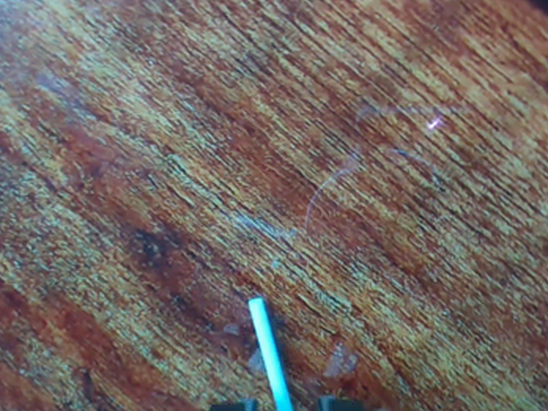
(1) If I'm looking through this camera, how far away is the spot at pixel x=241, y=394, in millimeters? Digits only.
Solution: 274
(2) I'm checking: the spot at pixel x=342, y=59 further than 110 mm from the camera? (Y/N)
Solution: Y
(3) how far away is the spot at pixel x=359, y=369 from the camera in this shot
Give it in millimeters. Digits only.
Solution: 267
(4) Has the spot at pixel x=167, y=246 got more than 100 mm of space between it and the camera? (Y/N)
Solution: Y
(5) Along the viewing direction, how far away is the spot at pixel x=213, y=304, in millimeters? Digits only.
Solution: 271
(6) So how far away from us is the spot at pixel x=266, y=68 in this picture, in millimeters? Digits only.
Solution: 259
(7) Tell me the distance from the viewpoint to the spot at pixel x=252, y=183. Give it in millimeters. Digits only.
Solution: 264
